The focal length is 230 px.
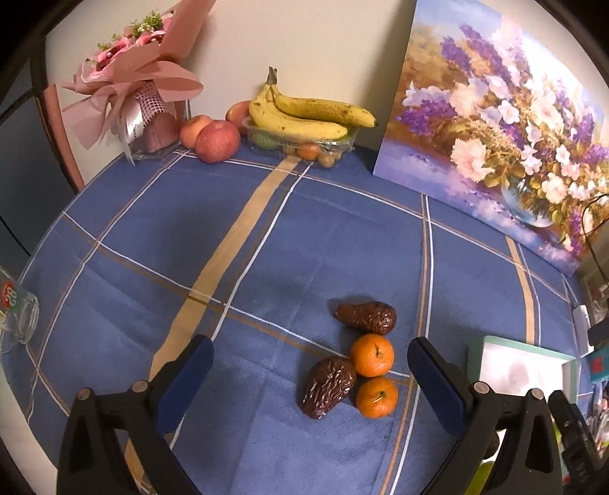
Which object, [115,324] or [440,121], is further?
[440,121]

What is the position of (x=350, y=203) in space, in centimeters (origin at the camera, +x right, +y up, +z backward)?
(5.8, 8.8, -31.1)

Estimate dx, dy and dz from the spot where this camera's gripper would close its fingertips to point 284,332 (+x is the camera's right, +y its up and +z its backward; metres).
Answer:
(-0.022, -0.025, -0.079)

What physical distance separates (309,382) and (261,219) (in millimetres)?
195

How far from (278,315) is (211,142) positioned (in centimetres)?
28.7

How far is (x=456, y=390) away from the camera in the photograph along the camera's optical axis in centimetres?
6.3

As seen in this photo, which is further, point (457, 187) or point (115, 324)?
point (457, 187)

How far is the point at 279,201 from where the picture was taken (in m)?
0.30

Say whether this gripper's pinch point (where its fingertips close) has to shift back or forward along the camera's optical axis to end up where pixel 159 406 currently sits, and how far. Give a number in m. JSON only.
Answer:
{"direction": "back", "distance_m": 0.076}

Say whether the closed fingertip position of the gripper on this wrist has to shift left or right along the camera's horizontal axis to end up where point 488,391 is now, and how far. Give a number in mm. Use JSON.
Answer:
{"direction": "right", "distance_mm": 66}

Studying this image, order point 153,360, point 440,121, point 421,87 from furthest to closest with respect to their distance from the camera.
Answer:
point 440,121
point 421,87
point 153,360

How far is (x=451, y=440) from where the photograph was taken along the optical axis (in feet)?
0.51

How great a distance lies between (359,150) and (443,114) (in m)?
0.19

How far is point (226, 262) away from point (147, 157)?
0.33 metres

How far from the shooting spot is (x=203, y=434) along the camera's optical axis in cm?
14.8

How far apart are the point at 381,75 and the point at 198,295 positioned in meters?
0.44

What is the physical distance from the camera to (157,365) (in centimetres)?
17.3

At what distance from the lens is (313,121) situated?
32.0 cm

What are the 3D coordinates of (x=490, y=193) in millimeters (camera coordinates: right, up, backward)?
(319, 130, -302)

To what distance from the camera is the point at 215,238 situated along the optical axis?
0.26m

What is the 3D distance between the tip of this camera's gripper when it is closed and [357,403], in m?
0.10

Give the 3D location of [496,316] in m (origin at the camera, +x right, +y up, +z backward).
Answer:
(0.253, -0.066, -0.234)

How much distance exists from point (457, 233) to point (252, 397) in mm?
351

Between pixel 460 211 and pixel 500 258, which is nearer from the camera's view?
pixel 500 258

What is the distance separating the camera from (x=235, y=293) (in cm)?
22.4

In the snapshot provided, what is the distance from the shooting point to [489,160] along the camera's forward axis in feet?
0.88

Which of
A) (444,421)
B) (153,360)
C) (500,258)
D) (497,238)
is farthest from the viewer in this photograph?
(497,238)
